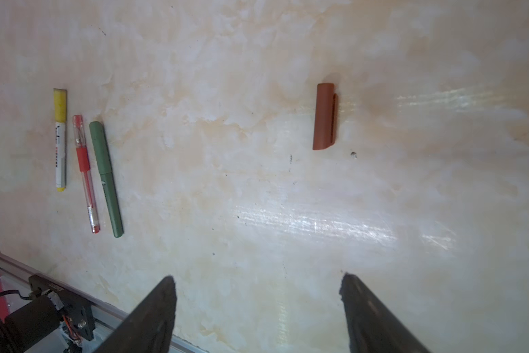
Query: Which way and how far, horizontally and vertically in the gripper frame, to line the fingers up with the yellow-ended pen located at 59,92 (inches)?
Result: 9.8 in left / 1.0 in up
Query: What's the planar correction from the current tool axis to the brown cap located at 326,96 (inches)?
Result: 1.8 in right / 2.1 in up
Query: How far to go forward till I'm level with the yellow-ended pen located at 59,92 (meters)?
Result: roughly 0.232 m
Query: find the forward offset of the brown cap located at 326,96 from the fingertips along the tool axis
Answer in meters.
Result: roughly 0.089 m
